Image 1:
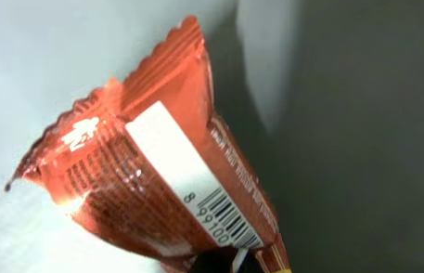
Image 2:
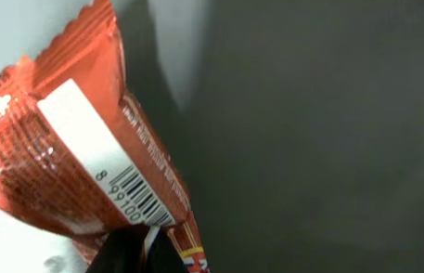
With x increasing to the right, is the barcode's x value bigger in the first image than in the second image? Yes.
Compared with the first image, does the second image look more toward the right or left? Right.
